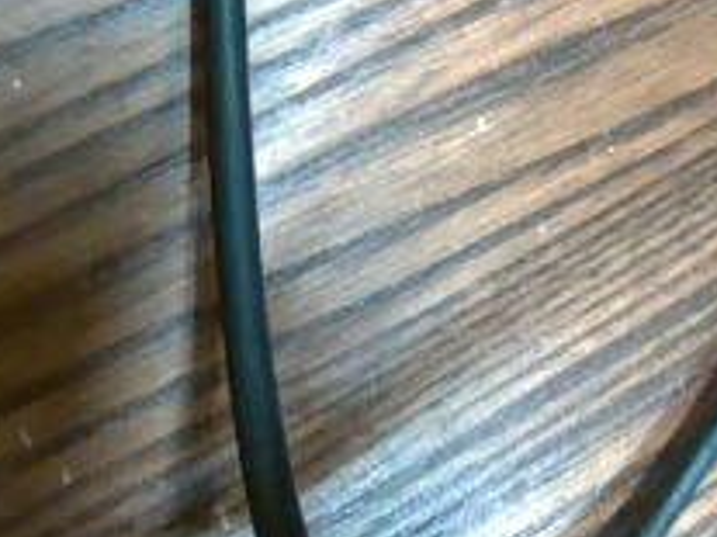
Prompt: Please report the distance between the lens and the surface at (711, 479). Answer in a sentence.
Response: The surface at (711, 479) appears at a camera distance of 5 in.

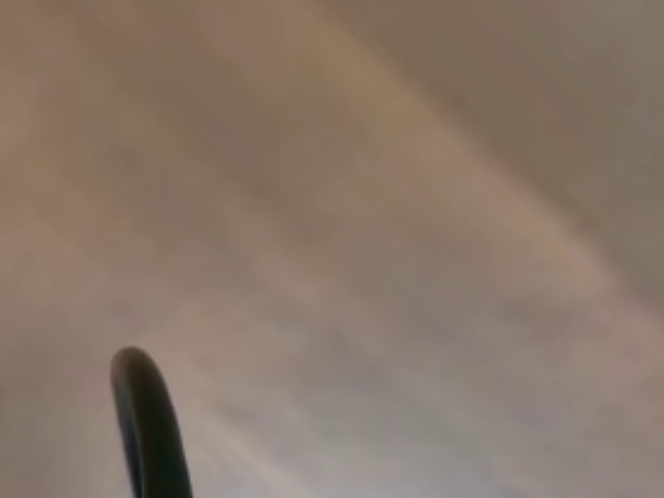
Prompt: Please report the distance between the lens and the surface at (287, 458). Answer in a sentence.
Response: The surface at (287, 458) appears at a camera distance of 17 in.

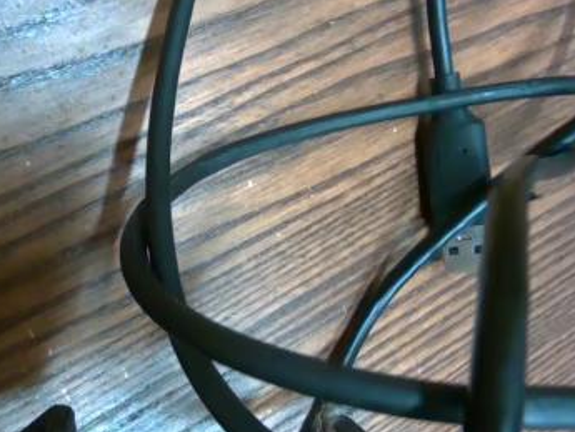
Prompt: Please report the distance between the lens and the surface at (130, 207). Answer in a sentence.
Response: The surface at (130, 207) appears at a camera distance of 4 in.

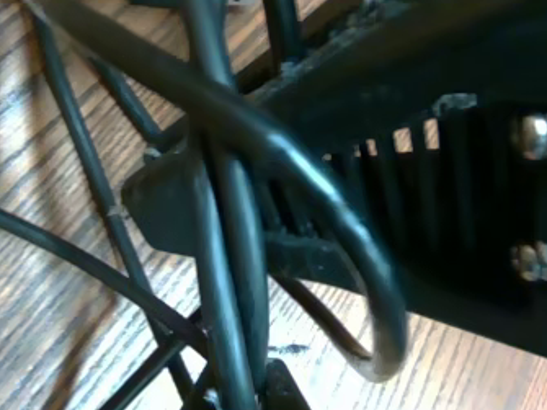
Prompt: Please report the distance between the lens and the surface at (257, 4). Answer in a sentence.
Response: The surface at (257, 4) appears at a camera distance of 7 in.

